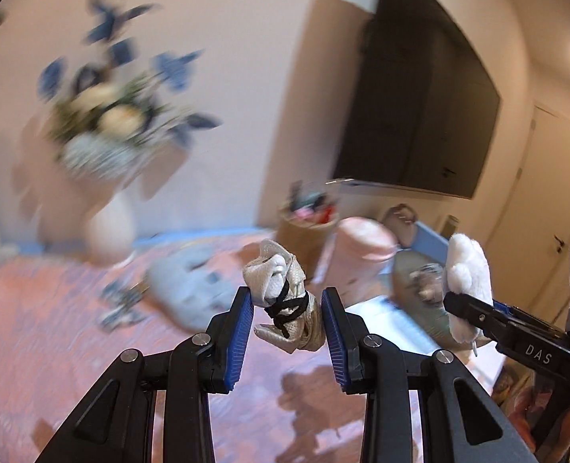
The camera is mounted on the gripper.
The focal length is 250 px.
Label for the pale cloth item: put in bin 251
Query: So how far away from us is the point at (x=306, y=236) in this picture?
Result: 35.3 cm
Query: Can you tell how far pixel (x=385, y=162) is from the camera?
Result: 50.6 cm
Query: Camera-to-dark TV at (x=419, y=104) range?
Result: 46.5 cm
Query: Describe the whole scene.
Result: A black gripper holds a small, pale cloth item with a dark tie above a pinkish tabletop. Behind it are a white vase of flowers, a soft grey-blue item, a holder of pens and a pink container. A dark screen hangs on the wall, and another black gripper arm reaches in from the right.
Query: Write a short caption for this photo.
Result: Robot gripper holding a small cloth bundle
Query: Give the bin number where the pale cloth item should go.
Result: Bin 251
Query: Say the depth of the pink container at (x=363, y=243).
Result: 28.7 cm
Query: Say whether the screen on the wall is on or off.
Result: The screen looks dark, so it appears to be off.
